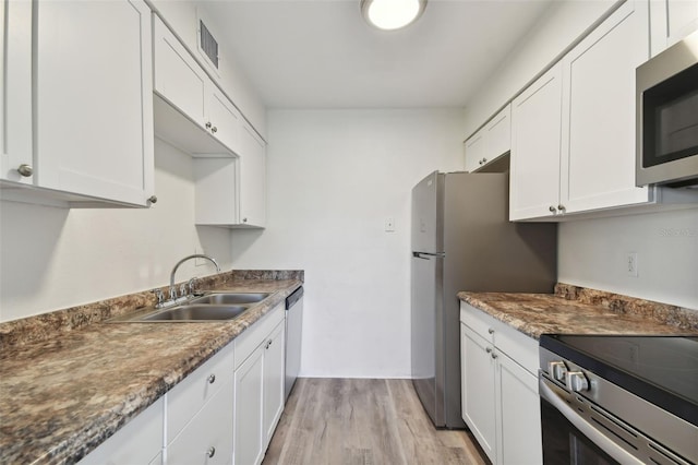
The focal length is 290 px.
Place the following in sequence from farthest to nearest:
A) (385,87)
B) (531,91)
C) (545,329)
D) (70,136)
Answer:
1. (385,87)
2. (531,91)
3. (545,329)
4. (70,136)

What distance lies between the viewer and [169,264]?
1767 mm

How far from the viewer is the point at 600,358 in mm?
862

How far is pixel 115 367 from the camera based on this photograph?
0.76 m

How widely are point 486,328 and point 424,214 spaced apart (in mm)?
891

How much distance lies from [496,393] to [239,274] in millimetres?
2157

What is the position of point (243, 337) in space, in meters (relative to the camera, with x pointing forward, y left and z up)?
(1.29, 0.46, -0.46)

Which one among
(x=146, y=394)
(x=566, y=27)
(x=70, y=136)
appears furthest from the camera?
(x=566, y=27)

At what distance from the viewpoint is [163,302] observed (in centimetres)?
160

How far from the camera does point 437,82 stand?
2.26 meters

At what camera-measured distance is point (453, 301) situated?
6.22 ft

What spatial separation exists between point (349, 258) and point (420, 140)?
4.17 ft

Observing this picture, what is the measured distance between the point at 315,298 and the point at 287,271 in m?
0.36

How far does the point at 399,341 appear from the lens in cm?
267

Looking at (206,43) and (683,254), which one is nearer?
(683,254)

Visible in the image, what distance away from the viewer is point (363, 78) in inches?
86.6

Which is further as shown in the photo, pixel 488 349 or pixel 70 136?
pixel 488 349

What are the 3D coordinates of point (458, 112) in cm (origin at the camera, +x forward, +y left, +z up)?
(271, -101, 110)

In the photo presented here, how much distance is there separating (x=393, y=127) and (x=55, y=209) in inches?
94.0

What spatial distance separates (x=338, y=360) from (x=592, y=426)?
2.10 metres

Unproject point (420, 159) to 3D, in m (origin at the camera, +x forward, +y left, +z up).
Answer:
(2.72, -0.66, 0.67)

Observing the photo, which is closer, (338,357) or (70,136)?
(70,136)

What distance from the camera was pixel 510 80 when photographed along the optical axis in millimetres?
1893
